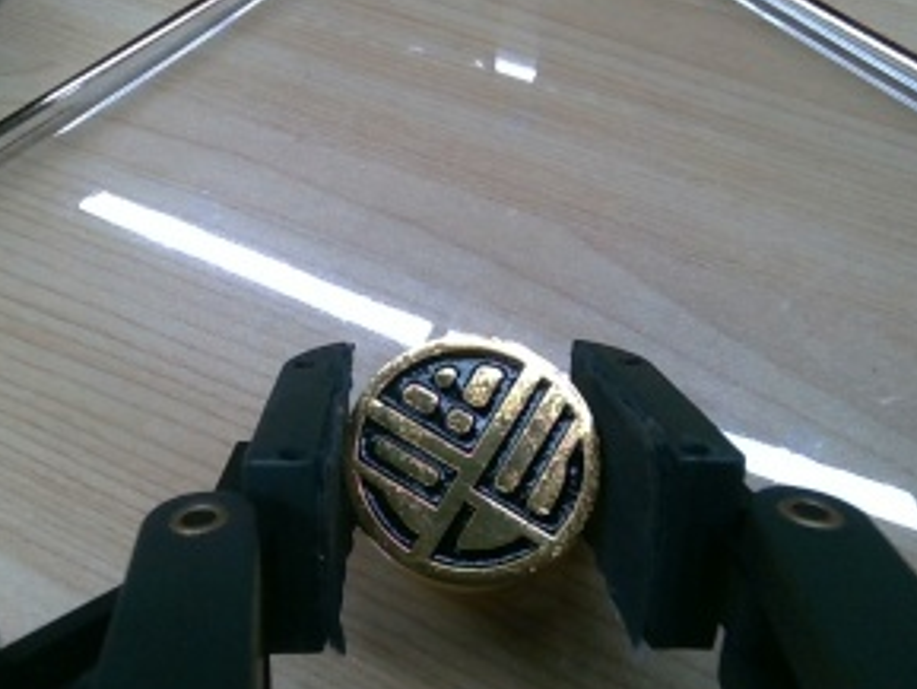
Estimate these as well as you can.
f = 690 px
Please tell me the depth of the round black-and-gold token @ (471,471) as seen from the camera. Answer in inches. Estimated at 3.3 inches.
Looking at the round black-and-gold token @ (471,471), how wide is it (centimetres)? Just about 3.0 centimetres.
